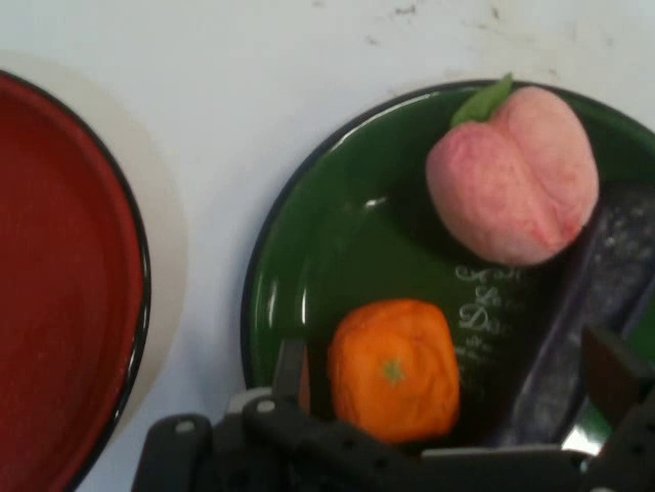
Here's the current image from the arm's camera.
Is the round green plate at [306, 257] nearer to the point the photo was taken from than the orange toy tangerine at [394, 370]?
no
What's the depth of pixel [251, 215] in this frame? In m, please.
roughly 0.311 m
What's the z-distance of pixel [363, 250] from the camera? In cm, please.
roughly 30.2 cm
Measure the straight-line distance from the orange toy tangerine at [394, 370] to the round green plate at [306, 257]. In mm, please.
roughly 76 mm
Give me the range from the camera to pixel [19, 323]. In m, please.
roughly 0.293 m
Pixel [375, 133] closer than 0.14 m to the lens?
no
